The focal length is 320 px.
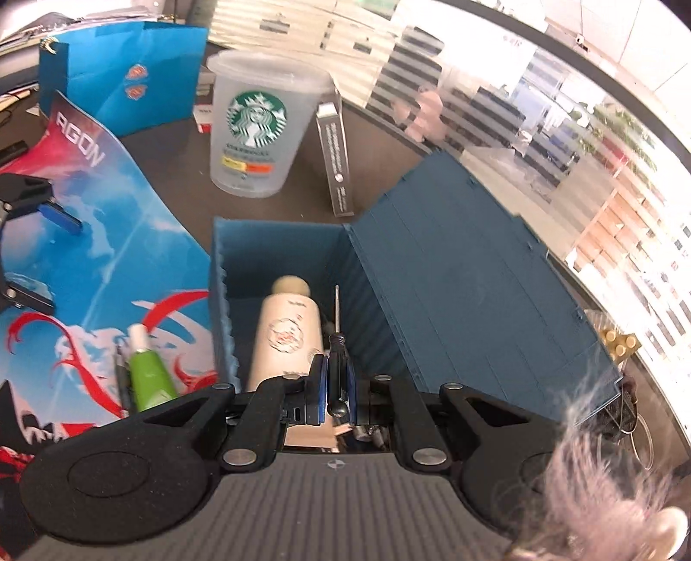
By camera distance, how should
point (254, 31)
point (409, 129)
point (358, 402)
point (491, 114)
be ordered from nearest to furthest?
point (358, 402)
point (491, 114)
point (409, 129)
point (254, 31)

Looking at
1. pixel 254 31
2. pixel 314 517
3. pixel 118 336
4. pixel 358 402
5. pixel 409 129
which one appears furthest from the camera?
pixel 254 31

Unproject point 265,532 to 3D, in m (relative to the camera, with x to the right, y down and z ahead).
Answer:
(-0.010, 0.037, 0.037)

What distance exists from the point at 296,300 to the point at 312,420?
13.2 cm

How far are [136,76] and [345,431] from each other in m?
0.59

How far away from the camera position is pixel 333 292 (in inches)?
11.25

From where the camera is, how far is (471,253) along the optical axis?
18.7 centimetres

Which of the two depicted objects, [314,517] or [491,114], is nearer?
[314,517]

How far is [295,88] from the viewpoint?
301mm

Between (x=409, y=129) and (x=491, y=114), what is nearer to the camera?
(x=491, y=114)

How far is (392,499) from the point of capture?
0.04 metres

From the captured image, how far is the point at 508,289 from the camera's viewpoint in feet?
0.54

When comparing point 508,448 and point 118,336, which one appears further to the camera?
point 118,336

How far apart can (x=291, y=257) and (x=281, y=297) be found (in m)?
0.06

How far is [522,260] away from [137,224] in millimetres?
373

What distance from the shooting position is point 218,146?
368mm

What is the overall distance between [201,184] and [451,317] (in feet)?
1.22

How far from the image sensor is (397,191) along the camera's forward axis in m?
0.24

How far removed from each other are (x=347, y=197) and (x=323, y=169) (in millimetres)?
111

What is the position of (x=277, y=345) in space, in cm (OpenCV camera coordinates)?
(-3.6, 3.7, 20.3)

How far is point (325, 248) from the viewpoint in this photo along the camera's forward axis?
0.912ft

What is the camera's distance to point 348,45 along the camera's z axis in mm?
953

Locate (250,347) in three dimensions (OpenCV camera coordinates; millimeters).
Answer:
(-71, 51, 266)
